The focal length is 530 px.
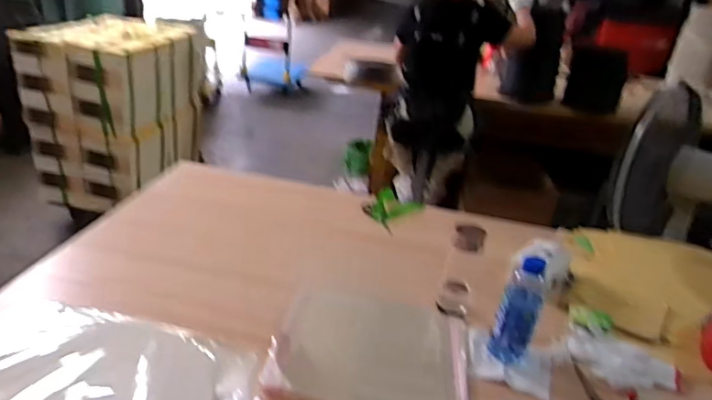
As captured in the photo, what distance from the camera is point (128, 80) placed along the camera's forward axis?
2.15 m

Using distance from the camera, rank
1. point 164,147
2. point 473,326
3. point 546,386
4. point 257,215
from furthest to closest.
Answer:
point 164,147, point 257,215, point 473,326, point 546,386

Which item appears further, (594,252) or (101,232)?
(594,252)

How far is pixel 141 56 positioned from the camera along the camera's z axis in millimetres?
2191

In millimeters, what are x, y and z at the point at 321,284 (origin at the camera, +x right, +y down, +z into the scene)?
(-76, 177, 1087)

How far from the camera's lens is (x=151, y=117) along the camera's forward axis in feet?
7.73

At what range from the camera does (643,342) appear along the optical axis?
1094 mm

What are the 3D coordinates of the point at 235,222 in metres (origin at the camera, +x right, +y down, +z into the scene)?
(-0.297, 0.057, 1.264)

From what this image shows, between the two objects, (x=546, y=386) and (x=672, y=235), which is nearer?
(x=546, y=386)

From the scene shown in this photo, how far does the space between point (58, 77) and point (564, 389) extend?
86.94 inches

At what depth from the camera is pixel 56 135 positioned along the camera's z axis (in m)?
2.23

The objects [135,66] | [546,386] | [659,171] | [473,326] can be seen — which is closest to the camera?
[546,386]

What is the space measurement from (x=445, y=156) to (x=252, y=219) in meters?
1.51

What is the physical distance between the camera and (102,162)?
2279 mm

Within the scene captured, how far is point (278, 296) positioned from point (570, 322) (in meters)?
0.59

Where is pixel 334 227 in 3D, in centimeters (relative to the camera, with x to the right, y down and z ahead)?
(-5.7, 6.9, 129.0)

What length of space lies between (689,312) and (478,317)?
422 millimetres

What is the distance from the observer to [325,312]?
1017 millimetres

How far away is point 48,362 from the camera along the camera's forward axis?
508 millimetres

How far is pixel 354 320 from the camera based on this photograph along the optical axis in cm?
101.4

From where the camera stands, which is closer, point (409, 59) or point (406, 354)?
point (406, 354)

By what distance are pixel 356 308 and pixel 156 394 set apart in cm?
54.0
